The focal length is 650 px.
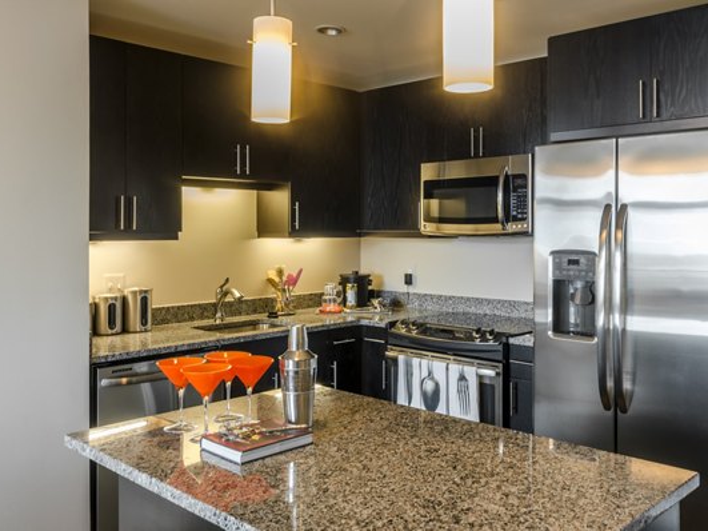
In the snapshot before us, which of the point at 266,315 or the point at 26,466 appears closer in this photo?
the point at 26,466

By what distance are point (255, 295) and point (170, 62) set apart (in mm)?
1568

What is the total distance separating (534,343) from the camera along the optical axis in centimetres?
309

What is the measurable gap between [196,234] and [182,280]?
30cm

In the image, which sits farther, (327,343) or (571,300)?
(327,343)

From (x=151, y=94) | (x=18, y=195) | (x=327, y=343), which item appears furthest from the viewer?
(x=327, y=343)

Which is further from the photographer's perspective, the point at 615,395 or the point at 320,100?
the point at 320,100

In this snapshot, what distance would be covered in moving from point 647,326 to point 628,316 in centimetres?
8

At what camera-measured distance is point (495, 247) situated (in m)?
4.16

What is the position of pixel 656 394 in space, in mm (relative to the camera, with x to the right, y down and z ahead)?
(1239, 527, 2674)

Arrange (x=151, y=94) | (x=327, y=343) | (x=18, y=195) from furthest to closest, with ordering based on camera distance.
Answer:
(x=327, y=343), (x=151, y=94), (x=18, y=195)

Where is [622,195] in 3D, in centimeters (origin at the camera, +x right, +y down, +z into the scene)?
(113, -30, 276)

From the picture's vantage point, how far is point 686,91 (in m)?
2.79

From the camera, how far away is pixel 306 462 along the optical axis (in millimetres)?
1550

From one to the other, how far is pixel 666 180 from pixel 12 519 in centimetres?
296

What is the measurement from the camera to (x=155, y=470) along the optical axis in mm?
1489

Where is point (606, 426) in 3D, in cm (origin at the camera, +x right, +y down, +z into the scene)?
(109, 69, 281)

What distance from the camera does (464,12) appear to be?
1.45 meters

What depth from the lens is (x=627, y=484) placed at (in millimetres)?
1421

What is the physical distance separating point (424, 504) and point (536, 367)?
6.15ft

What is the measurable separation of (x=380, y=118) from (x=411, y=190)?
0.56m

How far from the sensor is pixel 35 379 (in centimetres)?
262

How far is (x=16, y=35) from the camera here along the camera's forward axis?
2555 millimetres
